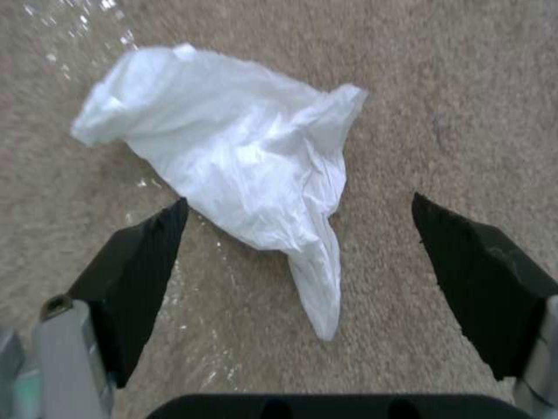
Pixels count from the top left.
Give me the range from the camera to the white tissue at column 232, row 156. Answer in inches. That's 5.1 inches.
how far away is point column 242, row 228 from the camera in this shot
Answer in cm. It's about 13.1 centimetres away.
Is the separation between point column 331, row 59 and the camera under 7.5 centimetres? nope
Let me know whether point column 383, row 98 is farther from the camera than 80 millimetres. yep
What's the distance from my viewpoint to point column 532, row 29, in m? It's 0.185 metres away.
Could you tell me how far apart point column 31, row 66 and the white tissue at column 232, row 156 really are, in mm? Straight line: 96 millimetres.
